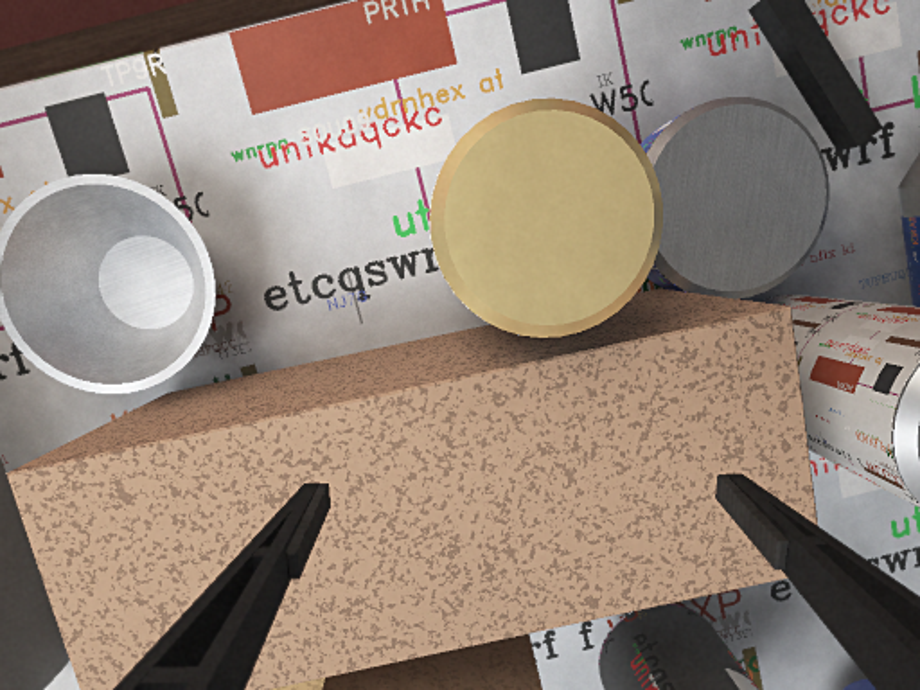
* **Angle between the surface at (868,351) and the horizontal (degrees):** 90 deg
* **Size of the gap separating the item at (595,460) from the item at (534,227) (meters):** 0.007 m
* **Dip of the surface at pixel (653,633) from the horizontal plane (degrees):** 90 deg
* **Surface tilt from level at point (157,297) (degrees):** 0 deg
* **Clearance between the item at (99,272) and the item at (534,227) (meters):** 0.090 m
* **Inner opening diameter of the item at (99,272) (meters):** 0.081 m
